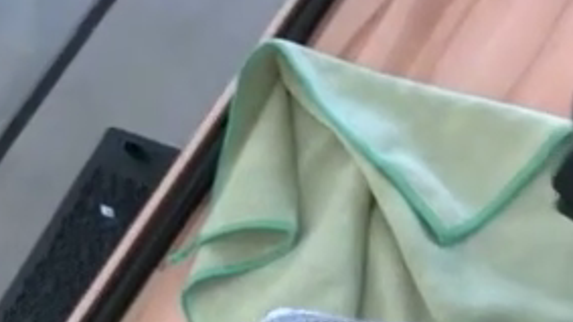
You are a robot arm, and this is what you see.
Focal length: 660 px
1. Let me check the distance from point (197, 288) to point (270, 173). I need it in cm. Number only.
10.1
2. Please give distance of point (193, 67) from point (284, 25). I need it in cm. Number only.
129.0
3. Any idea how far point (23, 304) is from point (213, 75), in cm? Number only.
103.7
4. How far off is point (274, 217) from whoever took this picture, in cm? Number only.
46.5
5. What's the depth of point (270, 173) in this frame, in cm? Number only.
49.2
